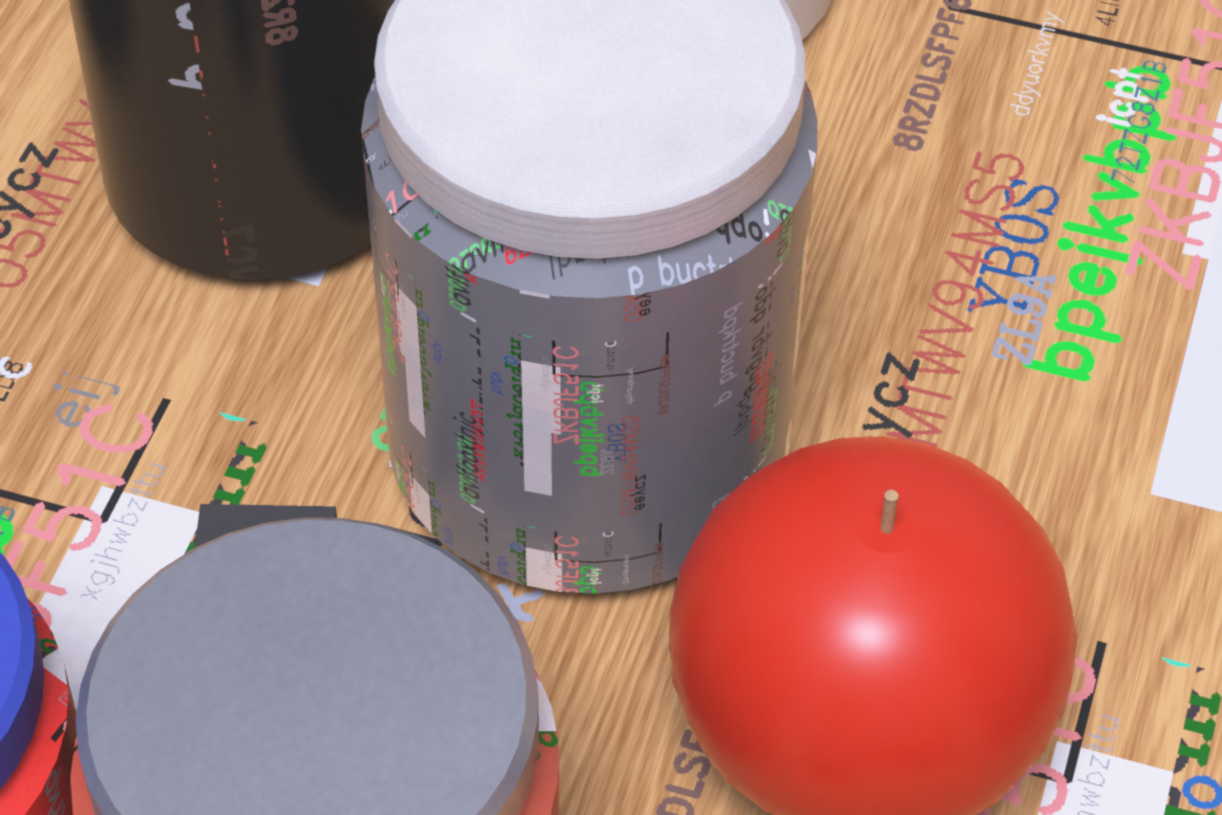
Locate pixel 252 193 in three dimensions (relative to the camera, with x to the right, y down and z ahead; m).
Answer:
(-0.079, -0.047, 0.635)

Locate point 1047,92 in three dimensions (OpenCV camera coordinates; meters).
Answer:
(0.107, -0.077, 0.706)

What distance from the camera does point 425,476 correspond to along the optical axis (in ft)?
1.97

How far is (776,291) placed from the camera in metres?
0.56

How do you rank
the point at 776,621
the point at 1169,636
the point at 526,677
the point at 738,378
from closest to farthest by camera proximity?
the point at 526,677 → the point at 776,621 → the point at 738,378 → the point at 1169,636

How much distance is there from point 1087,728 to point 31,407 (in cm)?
24.2

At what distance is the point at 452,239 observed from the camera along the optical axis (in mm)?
535

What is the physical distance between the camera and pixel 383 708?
47.8 centimetres

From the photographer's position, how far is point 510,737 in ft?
1.56

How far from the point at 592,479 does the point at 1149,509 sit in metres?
0.13

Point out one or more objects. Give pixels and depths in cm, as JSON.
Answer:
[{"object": "jar", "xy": [586, 271], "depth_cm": 52.9}]

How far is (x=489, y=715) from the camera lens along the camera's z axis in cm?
47.7

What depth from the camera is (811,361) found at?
2.140 feet

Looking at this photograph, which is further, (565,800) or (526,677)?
(565,800)

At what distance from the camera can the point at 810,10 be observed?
0.70m

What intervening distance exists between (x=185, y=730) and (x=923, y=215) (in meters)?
0.27

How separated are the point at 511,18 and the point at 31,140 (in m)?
0.19

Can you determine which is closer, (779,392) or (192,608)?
(192,608)
